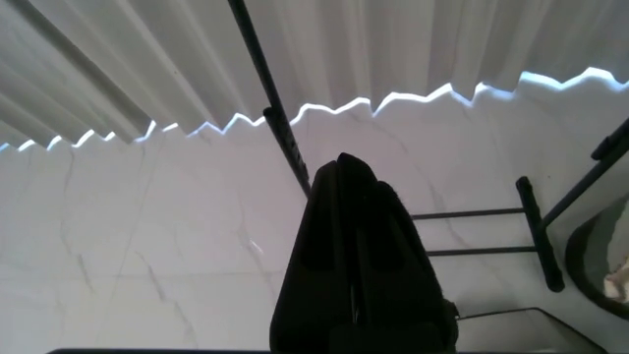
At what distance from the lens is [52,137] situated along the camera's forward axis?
1738mm

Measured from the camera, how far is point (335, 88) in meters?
1.408

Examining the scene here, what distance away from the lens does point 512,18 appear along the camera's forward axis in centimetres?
111.0

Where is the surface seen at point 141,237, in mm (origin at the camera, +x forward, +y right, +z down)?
(1388, -748, 258)

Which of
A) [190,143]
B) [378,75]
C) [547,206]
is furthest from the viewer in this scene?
[190,143]

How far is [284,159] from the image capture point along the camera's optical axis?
4.699ft

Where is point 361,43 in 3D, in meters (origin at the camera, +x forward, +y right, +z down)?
(1.210, 0.183, -0.509)

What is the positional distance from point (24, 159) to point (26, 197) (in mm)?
263

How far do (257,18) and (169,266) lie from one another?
39.95 inches

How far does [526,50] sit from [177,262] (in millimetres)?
1589

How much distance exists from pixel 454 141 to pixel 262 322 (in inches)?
40.86

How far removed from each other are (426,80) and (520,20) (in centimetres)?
37.2

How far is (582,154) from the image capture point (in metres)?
1.210

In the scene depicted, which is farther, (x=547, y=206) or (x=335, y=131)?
(x=335, y=131)

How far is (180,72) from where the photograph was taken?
1323 millimetres

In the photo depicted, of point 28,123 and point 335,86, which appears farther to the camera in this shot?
point 28,123

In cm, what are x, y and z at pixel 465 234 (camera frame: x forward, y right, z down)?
(114.9, 54.8, 20.2)

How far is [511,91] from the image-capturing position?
4.557 ft

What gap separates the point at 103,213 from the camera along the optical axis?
4.869ft

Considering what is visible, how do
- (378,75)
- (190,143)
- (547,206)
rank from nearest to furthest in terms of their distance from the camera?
1. (547,206)
2. (378,75)
3. (190,143)

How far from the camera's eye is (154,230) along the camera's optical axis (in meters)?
1.392

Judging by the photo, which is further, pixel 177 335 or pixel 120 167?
pixel 120 167

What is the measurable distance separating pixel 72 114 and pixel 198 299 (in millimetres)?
1130
